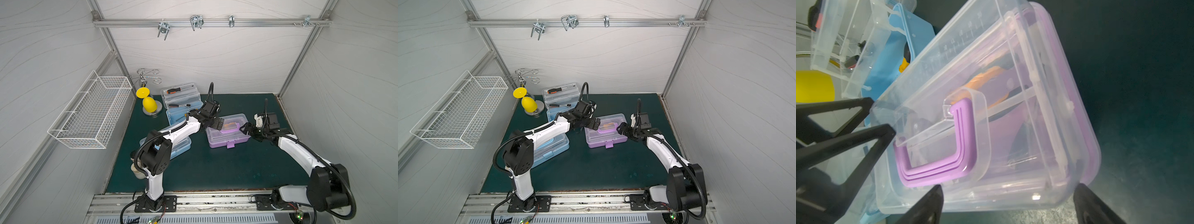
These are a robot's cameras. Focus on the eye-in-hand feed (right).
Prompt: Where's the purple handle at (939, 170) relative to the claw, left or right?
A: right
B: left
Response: B

